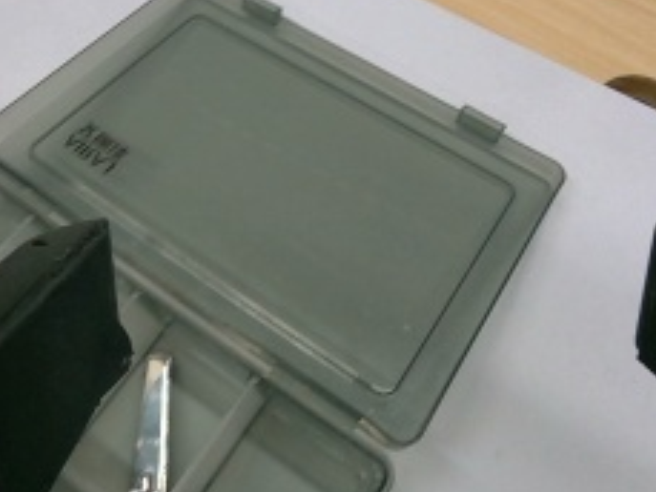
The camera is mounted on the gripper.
Q1. What margin of depth does the point at (35,107) have over the point at (93,321) in mm?
A1. 182 mm.

Q2. What is the distance between the camera and the point at (73,258) in mm?
A2. 77 mm.

Q3. Measured from the camera, is the point at (645,253) farther than the point at (479,32)? (yes/no)
A3. No.

Q4. What distance is there between the point at (73,258) and the point at (645,253) in mm?
A4. 239 mm.

Q5. Tell me the distance from the camera to the point at (167,416). Answer in mm.
A5. 229 mm.

Q6. Could you estimate how far the point at (499,470) is from the camera in mm?
A6. 224 mm.

